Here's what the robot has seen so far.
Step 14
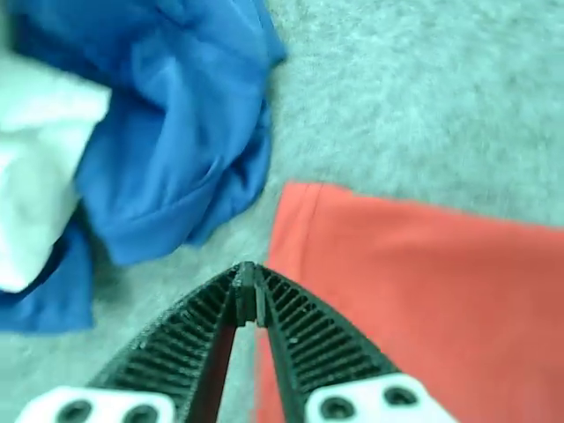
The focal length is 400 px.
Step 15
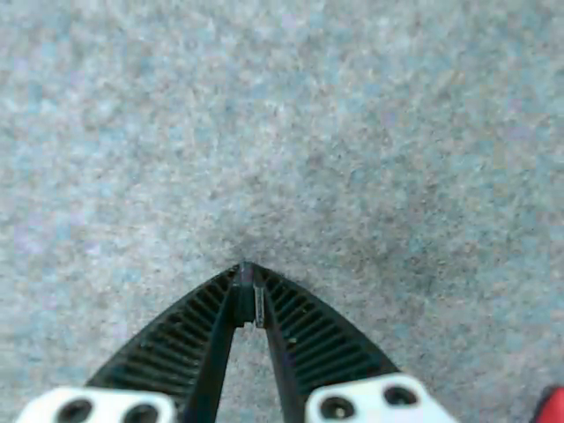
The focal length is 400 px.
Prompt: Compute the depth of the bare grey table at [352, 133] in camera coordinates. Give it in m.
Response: 0.107 meters.

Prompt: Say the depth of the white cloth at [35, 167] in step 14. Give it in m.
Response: 0.152 meters.

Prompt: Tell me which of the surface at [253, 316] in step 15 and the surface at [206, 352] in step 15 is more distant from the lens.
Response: The surface at [253, 316] in step 15.

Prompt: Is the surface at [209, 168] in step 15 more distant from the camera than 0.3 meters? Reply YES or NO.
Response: NO.

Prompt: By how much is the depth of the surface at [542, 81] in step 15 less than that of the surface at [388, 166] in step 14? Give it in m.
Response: 0.098 meters.

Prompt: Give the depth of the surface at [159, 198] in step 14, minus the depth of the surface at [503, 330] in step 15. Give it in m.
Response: 0.033 meters.

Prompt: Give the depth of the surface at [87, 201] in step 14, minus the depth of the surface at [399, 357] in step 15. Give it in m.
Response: 0.033 meters.

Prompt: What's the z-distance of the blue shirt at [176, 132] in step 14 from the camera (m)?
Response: 0.167 meters.

